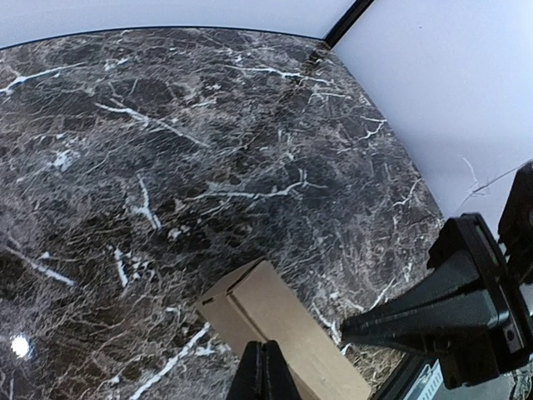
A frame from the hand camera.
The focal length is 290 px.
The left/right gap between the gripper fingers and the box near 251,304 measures 0.9 centimetres to the left.
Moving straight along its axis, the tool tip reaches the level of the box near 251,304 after 10.0 centimetres.
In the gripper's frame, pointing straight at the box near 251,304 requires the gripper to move down.
